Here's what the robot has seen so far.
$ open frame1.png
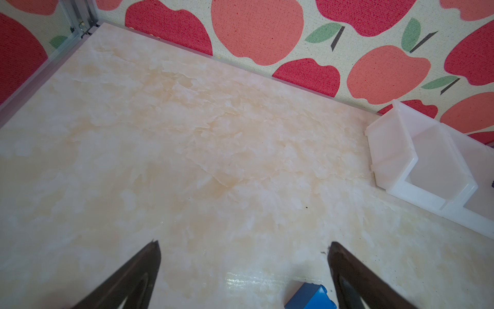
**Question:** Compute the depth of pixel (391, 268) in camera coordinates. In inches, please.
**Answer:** The camera is 10.3 in from pixel (391, 268).

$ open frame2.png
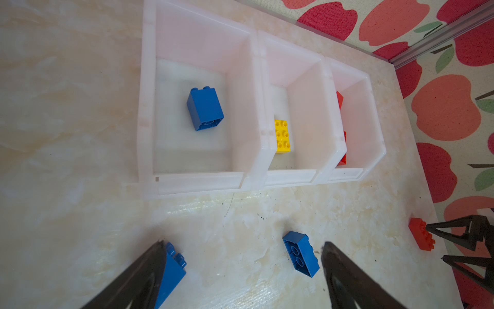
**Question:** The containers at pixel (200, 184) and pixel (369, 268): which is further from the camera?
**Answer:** Pixel (369, 268) is further away.

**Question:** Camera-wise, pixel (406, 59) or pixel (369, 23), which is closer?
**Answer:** Pretty sure it's pixel (369, 23).

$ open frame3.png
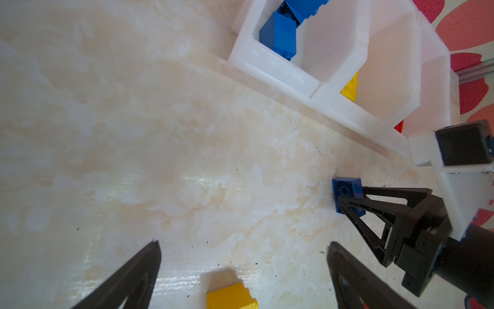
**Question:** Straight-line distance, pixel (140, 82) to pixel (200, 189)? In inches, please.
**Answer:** Best guess: 4.3 in.

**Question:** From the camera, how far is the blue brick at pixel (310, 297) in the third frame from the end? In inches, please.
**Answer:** It's about 7.3 in away.

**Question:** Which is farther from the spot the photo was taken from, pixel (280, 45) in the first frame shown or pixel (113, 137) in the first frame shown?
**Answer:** Pixel (280, 45) in the first frame shown is further.

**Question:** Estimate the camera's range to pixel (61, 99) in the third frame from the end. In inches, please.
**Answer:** Around 9.3 in.

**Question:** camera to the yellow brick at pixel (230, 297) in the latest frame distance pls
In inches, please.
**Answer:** Roughly 6.6 in.

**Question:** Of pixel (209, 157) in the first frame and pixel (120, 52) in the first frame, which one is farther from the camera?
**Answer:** Pixel (120, 52) in the first frame sits farther back.

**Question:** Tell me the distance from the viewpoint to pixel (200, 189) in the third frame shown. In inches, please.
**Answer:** It's 7.0 in away.

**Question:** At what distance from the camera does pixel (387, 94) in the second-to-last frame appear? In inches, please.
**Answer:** Maybe 20.4 in.

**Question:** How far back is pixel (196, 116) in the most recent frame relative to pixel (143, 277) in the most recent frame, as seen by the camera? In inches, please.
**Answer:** 3.9 in behind.

